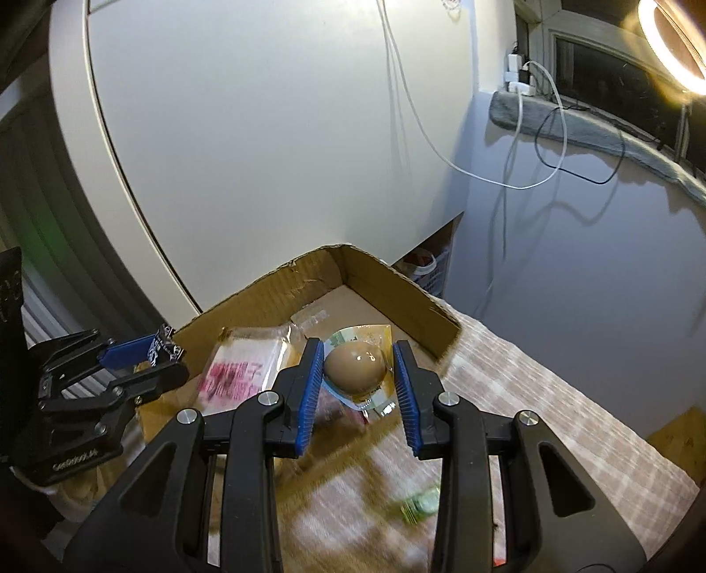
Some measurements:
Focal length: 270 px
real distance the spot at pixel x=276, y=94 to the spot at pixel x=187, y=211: 153 millimetres
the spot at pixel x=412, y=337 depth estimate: 259 millimetres
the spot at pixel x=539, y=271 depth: 564 millimetres
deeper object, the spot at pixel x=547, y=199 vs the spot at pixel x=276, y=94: the spot at pixel x=547, y=199
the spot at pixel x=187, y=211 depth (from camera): 229 millimetres
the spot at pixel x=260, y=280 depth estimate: 257 millimetres
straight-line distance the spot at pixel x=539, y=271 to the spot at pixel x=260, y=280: 632 millimetres
